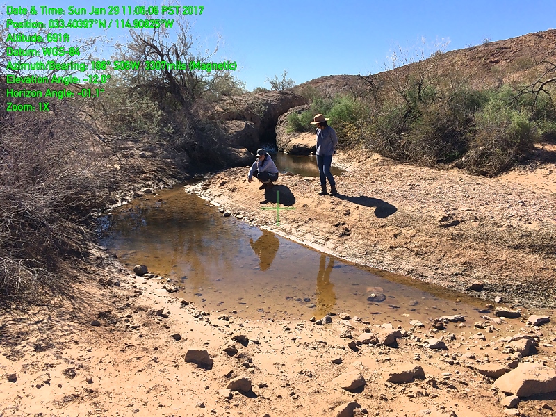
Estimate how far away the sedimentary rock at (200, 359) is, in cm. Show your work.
Endpoints: (185, 353), (213, 363)
Real size ≈ 26.8 cm
Apparent size = √((213 − 185)² + (363 − 353)²) = 30 px
Focal length ≈ 470 px
Distance = focal length × real size / apparent size = 470 × 26.8 / 30 = 419.9 cm
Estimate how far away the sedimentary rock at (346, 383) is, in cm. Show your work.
Endpoints: (331, 382), (366, 382)
Real size ≈ 28.4 cm
Apparent size = 366 − 331 = 35 px
Distance = focal length × real size / apparent size = 470 × 28.4 / 35 = 381.4 cm
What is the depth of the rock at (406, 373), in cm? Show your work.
Endpoints: (383, 377), (423, 370)
Real size ≈ 34.0 cm
Apparent size = √((423 − 383)² + (377 − 370)²) = 41 px
Distance = focal length × real size / apparent size = 470 × 34.0 / 41 = 389.8 cm
